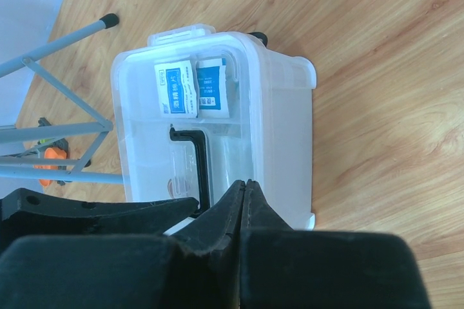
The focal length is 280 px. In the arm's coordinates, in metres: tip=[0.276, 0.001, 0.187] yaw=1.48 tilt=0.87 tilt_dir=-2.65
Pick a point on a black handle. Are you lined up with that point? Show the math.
Black handle: at (189, 135)
Going straight down, the gripper lands at: (339, 143)
Offset right in the picture ~ -0.109 m
Offset up in the picture ~ 0.013 m
Picture right, in the arm's axes = (cos(yaw), sin(yaw)) = (cos(1.48), sin(1.48)) = (0.091, 0.996)
Picture up, in the arm's axes = (-sin(yaw), cos(yaw)) = (-0.996, 0.091)
Move = offset right * picture right + offset up * picture up = -0.109 * (0.091, 0.996) + 0.013 * (-0.996, 0.091) = (-0.023, -0.107) m
New position = tip + move = (0.276, 0.001) + (-0.023, -0.107) = (0.253, -0.106) m
Distance to move = sqrt((-0.023)**2 + (-0.107)**2) = 0.109 m
Lined up (within 0.02 m)? 0.109 >= 0.02, so no
